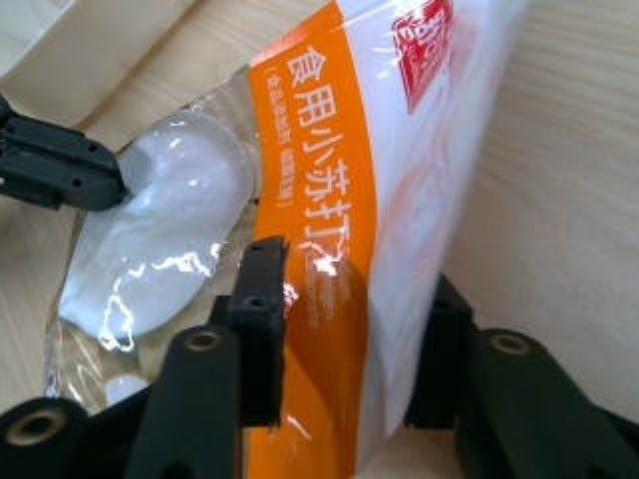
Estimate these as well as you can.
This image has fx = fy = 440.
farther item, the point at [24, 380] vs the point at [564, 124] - The point at [24, 380].
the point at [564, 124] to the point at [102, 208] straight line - 15.5 cm.
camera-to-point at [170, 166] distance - 15.4 cm.
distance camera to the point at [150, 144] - 16.4 cm.
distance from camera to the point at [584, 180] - 12.1 cm.
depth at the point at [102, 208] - 15.6 cm.
